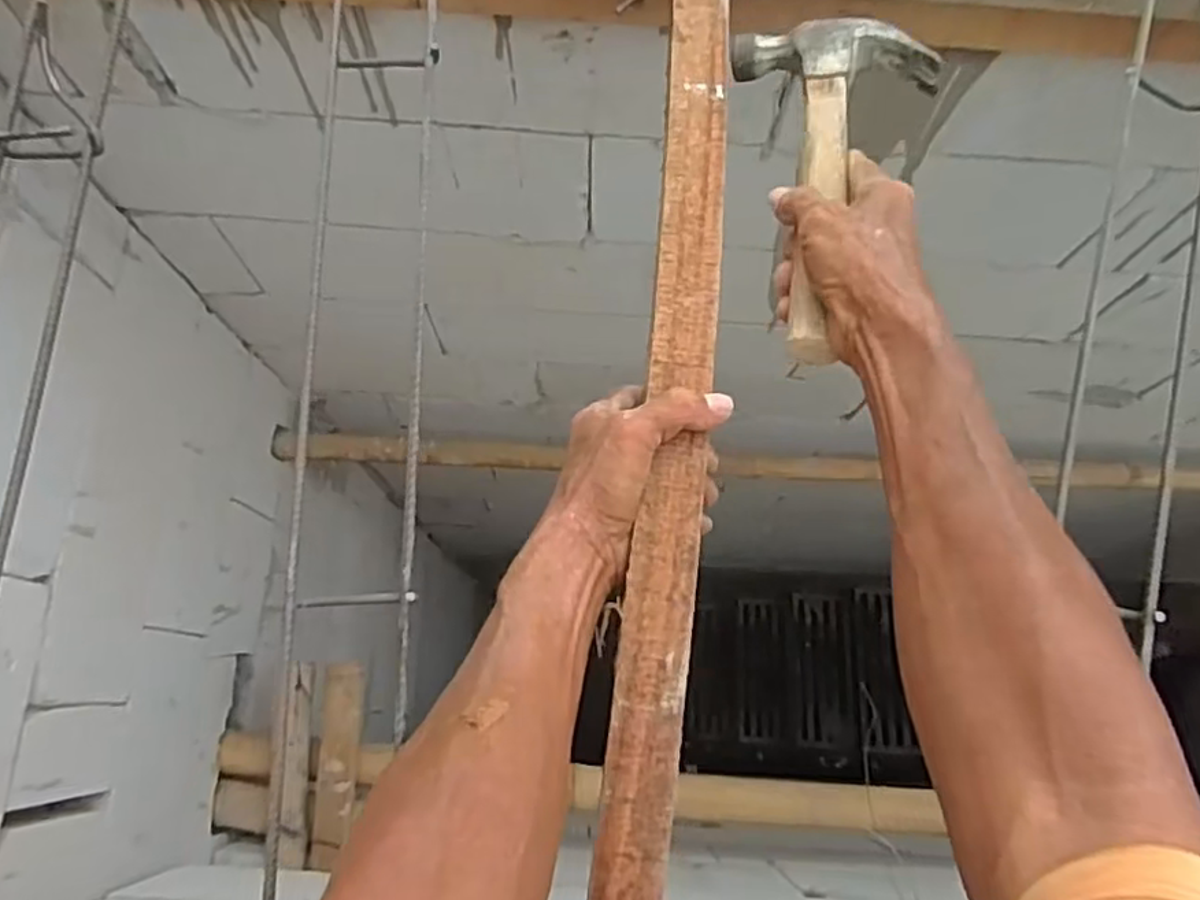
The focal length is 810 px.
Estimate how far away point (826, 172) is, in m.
0.46
